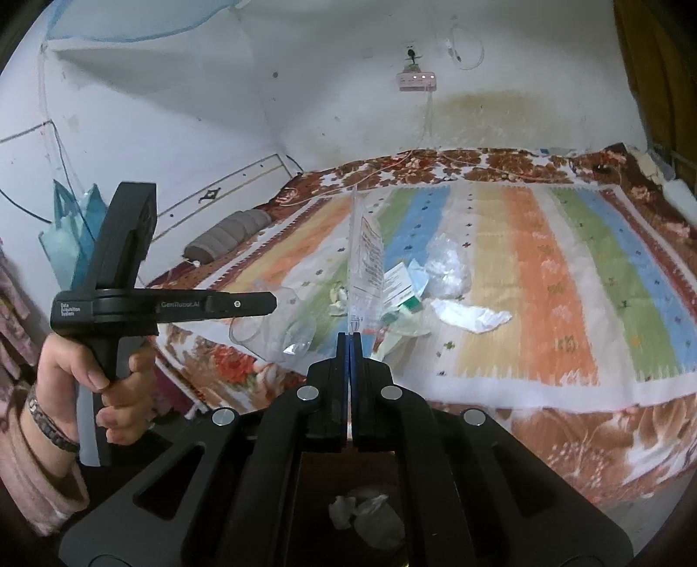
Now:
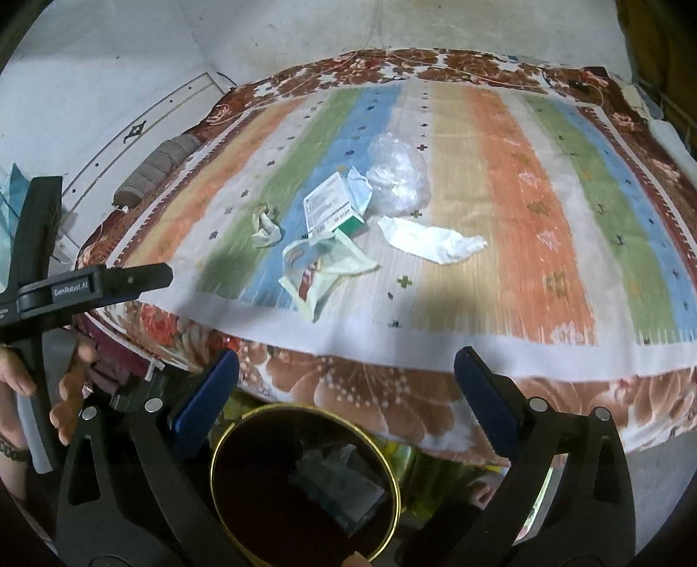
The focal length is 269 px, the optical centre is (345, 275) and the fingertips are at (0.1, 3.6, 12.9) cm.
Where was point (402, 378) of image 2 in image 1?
[445, 409]
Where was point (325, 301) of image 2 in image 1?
[390, 355]
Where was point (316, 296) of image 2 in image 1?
[384, 350]
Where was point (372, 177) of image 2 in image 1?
[428, 268]
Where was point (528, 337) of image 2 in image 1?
[541, 381]
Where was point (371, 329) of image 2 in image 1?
[423, 376]
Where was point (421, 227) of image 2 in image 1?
[464, 307]
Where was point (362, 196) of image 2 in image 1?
[420, 282]
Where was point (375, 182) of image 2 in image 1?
[431, 272]
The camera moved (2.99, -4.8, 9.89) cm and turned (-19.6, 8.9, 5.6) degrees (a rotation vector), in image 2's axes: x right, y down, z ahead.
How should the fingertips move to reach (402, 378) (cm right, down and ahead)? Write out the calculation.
In image 1: (445, 409)
Lens distortion: too large to triangulate
Depth ≈ 23.1 cm
Right of the camera ≈ 5.2 cm
Down from the camera ≈ 9.5 cm
From the fingertips = (right, down, depth) − fingertips = (5.2, 9.5, 23.1) − (0.1, 3.6, 12.9) = (5.1, 5.9, 10.2) cm
Between the fingers? no
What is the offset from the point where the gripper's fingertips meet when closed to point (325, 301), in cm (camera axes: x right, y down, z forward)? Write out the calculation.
In image 1: (390, 355)
Lens distortion: too large to triangulate
Depth ≈ 29.9 cm
Right of the camera = (x − centre x) × depth / focal length = (325 − 345) × 29.9 / 269 = -2.2 cm
Down from the camera = (y − centre y) × depth / focal length = (301 − 275) × 29.9 / 269 = 2.9 cm
From the fingertips = (right, down, depth) − fingertips = (-2.2, 2.9, 29.9) − (0.1, 3.6, 12.9) = (-2.3, -0.7, 17.0) cm
Between the fingers? no
